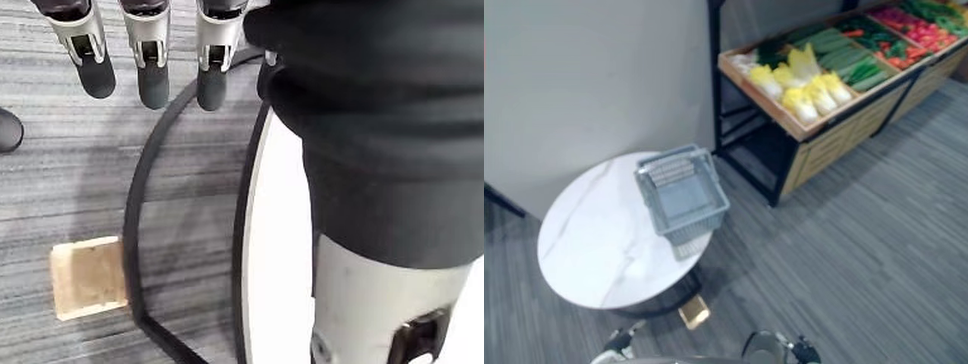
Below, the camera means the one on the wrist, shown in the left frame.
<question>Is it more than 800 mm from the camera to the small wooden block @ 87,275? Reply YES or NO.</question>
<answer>NO.</answer>
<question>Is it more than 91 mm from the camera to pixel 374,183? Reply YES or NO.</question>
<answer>NO.</answer>
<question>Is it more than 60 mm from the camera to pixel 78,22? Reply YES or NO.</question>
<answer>YES.</answer>
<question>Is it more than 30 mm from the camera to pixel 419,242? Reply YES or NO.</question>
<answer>YES.</answer>
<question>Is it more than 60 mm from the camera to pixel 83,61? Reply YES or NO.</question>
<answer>YES.</answer>
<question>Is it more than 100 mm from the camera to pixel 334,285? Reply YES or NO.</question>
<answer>NO.</answer>
